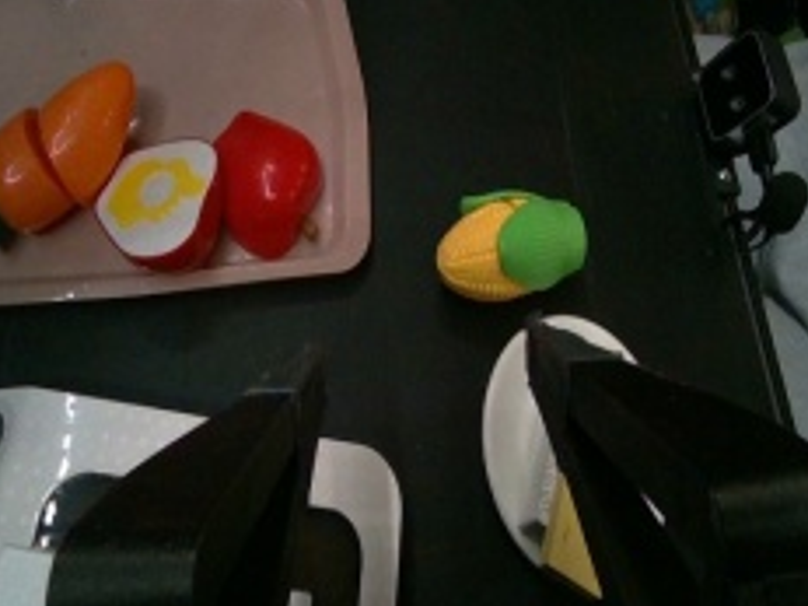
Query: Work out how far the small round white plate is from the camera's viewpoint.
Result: 0.281 m
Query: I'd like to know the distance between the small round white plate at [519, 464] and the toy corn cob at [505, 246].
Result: 0.084 m
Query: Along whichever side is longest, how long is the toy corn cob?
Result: 0.079 m
